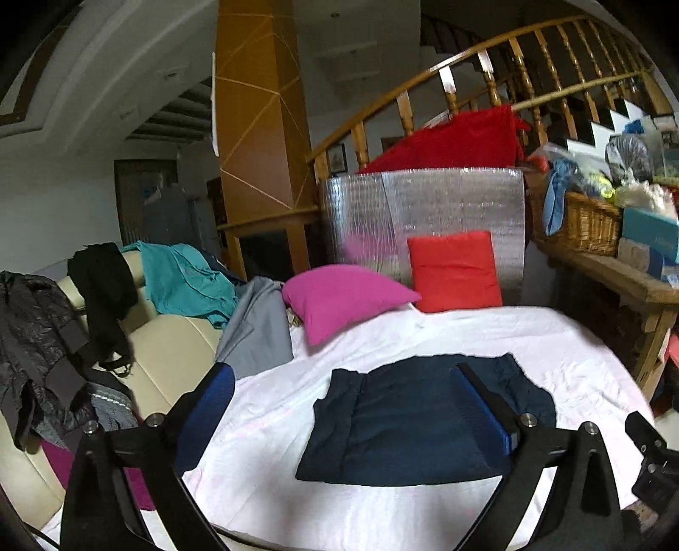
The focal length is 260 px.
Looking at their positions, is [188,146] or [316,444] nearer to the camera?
[316,444]

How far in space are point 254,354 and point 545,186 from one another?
44.41 inches

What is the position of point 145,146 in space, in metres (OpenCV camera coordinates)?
(-3.290, -2.413, 2.936)

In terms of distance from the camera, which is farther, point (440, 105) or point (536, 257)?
point (440, 105)

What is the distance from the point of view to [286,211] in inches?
42.28

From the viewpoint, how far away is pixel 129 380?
43.5 cm

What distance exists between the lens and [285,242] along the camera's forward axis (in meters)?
1.136

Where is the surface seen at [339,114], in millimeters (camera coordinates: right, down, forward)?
(-14, -2889, 3585)

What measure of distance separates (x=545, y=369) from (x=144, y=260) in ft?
3.908

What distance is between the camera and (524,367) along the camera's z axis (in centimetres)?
51.1

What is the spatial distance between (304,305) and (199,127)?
453.1 centimetres

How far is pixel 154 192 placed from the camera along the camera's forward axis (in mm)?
3427

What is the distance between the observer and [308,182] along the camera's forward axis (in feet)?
3.979

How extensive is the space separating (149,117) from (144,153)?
3.251 feet

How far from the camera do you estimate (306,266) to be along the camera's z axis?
3.786ft

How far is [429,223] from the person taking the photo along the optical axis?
1088 mm

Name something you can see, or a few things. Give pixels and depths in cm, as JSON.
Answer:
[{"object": "grey garment", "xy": [259, 326], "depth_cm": 79.2}, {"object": "magenta pillow", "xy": [344, 297], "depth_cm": 77.6}, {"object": "white sheet", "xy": [552, 339], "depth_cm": 57.8}, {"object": "red cushion", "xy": [454, 271], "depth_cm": 96.6}, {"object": "dark navy garment", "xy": [416, 424], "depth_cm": 38.3}]
